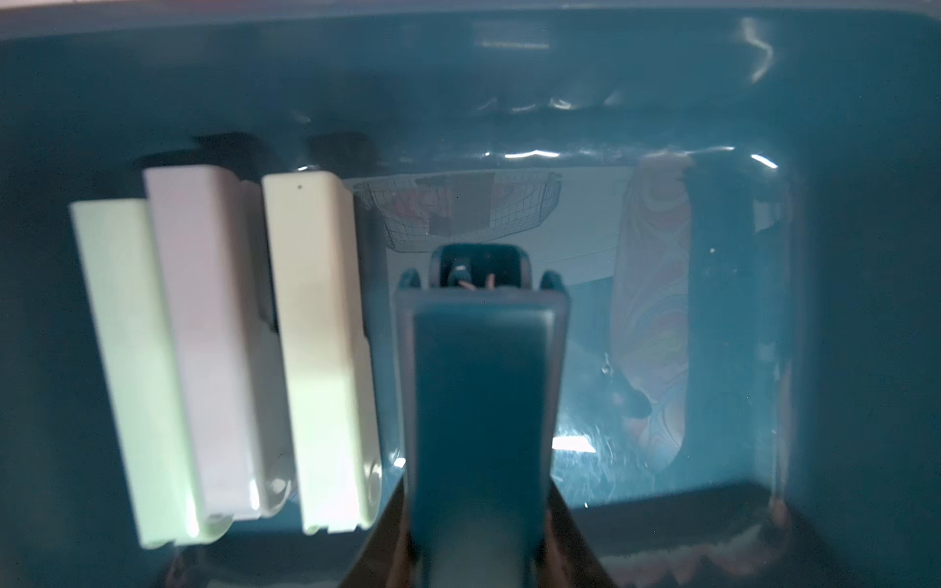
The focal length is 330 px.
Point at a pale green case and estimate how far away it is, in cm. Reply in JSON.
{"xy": [133, 366], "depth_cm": 13.6}
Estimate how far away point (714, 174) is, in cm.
16.5
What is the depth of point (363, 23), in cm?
9.6
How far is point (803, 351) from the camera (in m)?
0.17
